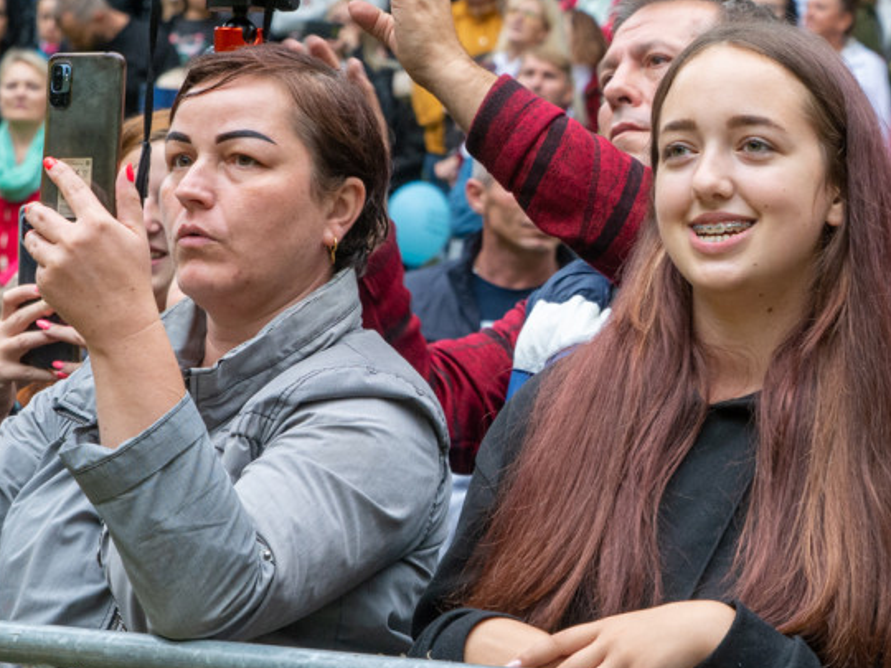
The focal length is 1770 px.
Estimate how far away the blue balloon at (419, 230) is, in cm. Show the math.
Edge pixels: (417, 180), (417, 267)
Actual size: about 34.2 cm
Apparent size = 267 - 180 = 87 px
Distance from the camera = focal length * actual size / apparent size = 1770 * 34.2 / 87 = 695.8 cm
